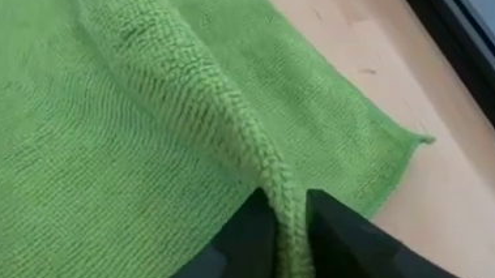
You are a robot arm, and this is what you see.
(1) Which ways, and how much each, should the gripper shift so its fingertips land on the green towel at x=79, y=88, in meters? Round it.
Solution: 0.08 to the left, 0.02 up, 0.07 forward
